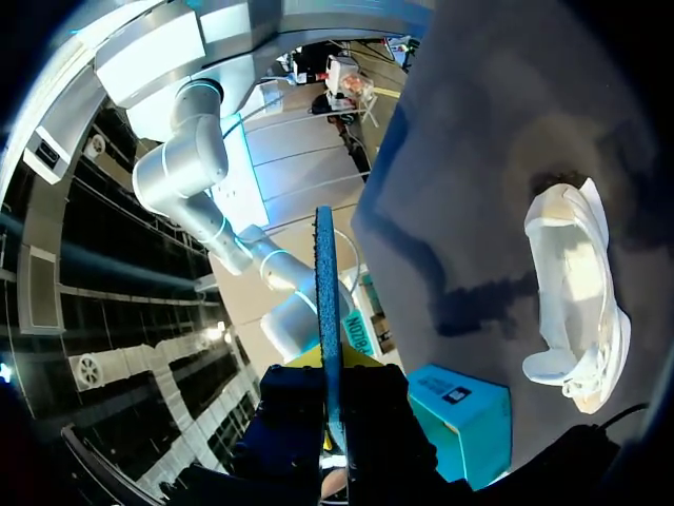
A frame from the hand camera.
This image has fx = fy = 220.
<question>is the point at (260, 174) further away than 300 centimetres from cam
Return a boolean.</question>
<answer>false</answer>
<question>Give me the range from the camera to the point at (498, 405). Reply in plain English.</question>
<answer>About 27.7 centimetres.</answer>
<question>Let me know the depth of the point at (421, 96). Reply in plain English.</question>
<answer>It's about 31.5 centimetres away.</answer>
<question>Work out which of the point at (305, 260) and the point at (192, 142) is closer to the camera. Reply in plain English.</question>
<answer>The point at (192, 142).</answer>
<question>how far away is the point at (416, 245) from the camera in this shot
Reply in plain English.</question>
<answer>I'd estimate 54.4 centimetres.</answer>
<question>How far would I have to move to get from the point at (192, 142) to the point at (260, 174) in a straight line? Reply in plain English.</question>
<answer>Estimated: 215.0 centimetres.</answer>
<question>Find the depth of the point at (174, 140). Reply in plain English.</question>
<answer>I'd say 26.6 centimetres.</answer>
